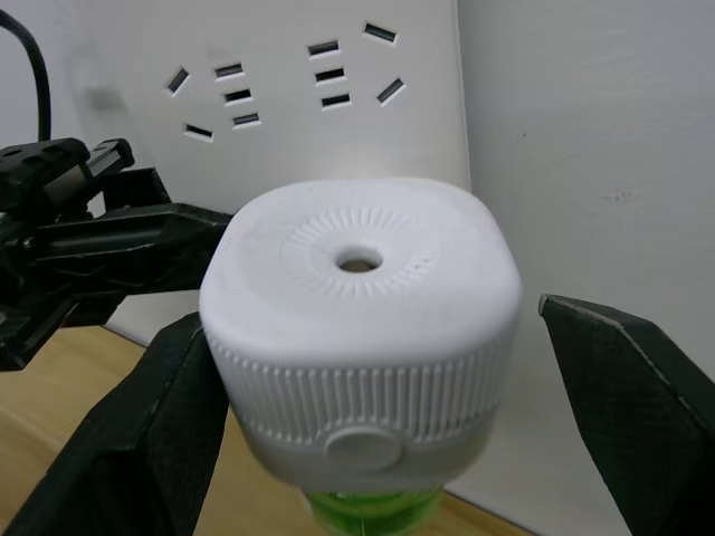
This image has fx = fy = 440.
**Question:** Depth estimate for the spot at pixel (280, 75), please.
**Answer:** 0.110 m or so.

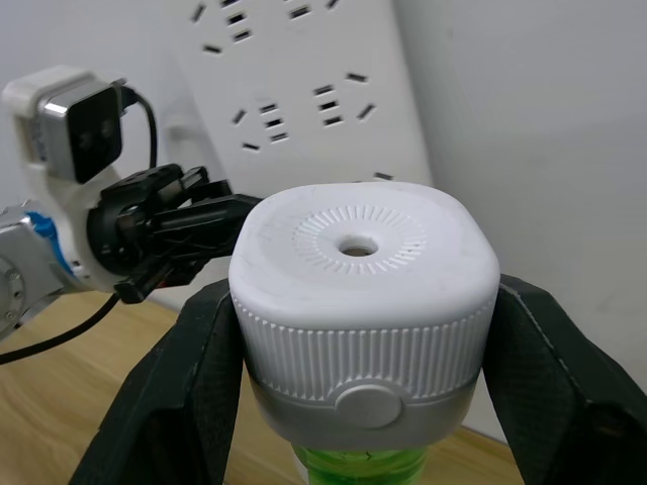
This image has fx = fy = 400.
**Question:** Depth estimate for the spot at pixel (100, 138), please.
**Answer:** 0.187 m or so.

